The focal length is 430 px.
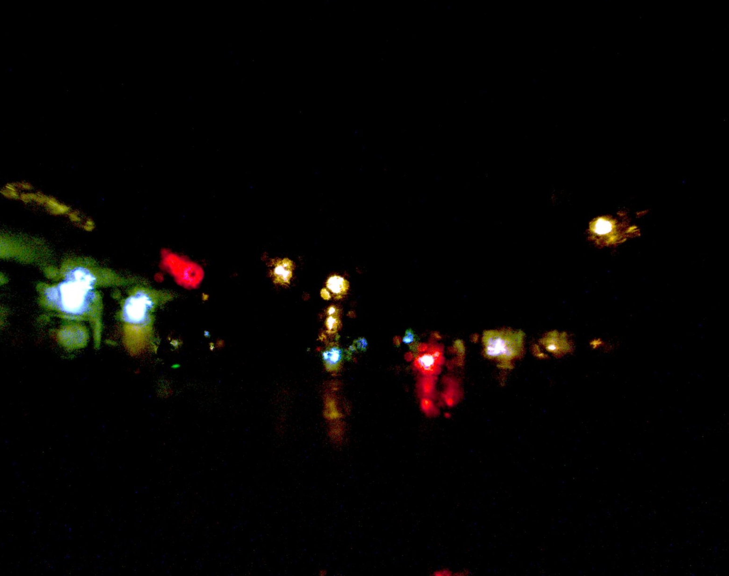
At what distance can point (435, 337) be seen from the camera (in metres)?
38.2

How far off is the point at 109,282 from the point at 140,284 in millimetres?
830

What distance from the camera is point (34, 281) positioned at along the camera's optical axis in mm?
9903

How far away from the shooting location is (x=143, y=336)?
1576 centimetres

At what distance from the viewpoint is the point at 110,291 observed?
12.9 meters

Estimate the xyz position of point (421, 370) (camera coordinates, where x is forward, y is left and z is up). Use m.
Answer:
(25.78, -3.44, -5.00)

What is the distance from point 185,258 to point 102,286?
2672 cm

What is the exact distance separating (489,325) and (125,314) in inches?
1014

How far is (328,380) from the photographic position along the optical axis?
21.3 m

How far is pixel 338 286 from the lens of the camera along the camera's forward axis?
164ft

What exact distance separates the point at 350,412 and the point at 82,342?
8.10 m

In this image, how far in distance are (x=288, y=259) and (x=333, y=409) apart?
120 feet

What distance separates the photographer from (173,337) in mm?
51056

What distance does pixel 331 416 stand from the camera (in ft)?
33.4

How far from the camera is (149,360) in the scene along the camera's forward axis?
639 inches

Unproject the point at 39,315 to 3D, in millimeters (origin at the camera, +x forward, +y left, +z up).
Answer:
(9989, 8100, -645)

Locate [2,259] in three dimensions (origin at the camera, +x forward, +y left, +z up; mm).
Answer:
(8276, 7387, 619)
